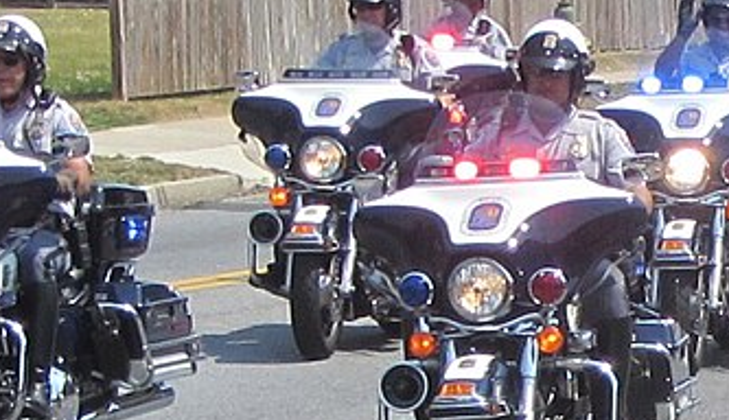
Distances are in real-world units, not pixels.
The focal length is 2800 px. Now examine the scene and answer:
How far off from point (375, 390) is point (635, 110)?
6.33ft

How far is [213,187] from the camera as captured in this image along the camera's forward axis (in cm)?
2279

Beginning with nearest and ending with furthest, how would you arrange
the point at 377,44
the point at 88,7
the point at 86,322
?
the point at 86,322, the point at 377,44, the point at 88,7

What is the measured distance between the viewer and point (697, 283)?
13.3 metres

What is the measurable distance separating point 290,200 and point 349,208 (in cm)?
36

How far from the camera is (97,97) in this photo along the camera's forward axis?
2770cm

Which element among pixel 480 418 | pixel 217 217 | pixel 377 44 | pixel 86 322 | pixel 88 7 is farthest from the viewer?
pixel 88 7

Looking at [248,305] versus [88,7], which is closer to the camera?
[248,305]

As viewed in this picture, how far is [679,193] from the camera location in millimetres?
13604

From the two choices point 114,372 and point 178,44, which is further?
point 178,44

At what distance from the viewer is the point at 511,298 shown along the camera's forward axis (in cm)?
900

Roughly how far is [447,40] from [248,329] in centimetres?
229

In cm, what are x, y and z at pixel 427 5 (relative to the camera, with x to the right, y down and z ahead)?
(71, -228, 3120)

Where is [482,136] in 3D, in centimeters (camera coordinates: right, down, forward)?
(41, -26, 978)

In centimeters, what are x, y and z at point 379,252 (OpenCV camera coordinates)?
(5, 14, 932)

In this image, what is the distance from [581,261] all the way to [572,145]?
0.76 metres

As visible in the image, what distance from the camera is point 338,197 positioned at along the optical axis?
14211mm

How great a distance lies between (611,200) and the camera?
30.3 feet

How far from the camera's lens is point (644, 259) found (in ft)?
36.2

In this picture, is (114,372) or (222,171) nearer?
(114,372)

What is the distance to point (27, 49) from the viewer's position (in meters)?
10.8

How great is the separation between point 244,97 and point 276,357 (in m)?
1.38

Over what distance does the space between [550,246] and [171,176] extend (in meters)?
13.8
